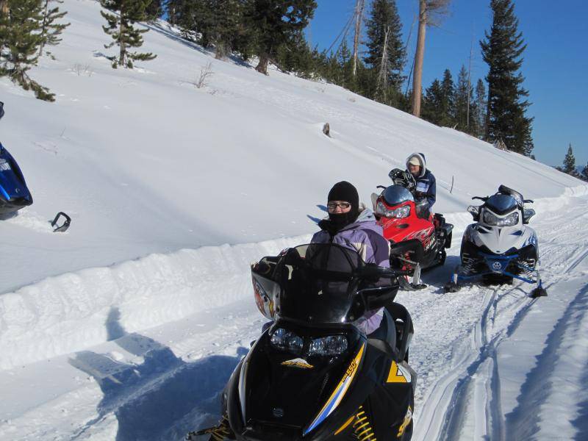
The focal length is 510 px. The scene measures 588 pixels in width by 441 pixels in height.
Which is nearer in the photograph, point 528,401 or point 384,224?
point 528,401

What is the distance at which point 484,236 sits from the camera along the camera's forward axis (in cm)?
714

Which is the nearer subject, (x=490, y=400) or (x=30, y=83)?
(x=490, y=400)

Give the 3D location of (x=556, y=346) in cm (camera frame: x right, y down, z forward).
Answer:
(237, 114, 460)

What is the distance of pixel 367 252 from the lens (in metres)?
3.24

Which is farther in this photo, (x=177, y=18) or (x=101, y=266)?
(x=177, y=18)

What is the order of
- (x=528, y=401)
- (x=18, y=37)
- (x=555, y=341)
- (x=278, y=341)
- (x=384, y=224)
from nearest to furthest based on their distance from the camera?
(x=278, y=341) → (x=528, y=401) → (x=555, y=341) → (x=384, y=224) → (x=18, y=37)

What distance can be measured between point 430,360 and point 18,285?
3.61 m

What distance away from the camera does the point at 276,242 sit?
7.26 m

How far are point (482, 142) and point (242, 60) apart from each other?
49.3 ft

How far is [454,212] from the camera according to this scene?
494 inches

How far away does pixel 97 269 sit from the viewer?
15.8ft

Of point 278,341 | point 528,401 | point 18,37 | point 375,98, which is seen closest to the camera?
point 278,341

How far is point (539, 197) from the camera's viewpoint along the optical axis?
17844 mm

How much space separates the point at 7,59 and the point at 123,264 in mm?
7286

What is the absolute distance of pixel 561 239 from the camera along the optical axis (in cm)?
1051

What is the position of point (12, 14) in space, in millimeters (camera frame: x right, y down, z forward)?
(-5310, -3894, 9641)

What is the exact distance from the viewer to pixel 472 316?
5.91 m

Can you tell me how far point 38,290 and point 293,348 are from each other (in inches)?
110

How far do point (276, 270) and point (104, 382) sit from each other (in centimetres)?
189

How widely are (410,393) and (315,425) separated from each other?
835 millimetres

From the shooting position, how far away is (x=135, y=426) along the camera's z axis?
329cm

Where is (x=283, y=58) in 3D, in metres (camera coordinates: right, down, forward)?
(-0.63, -9.62, 30.31)
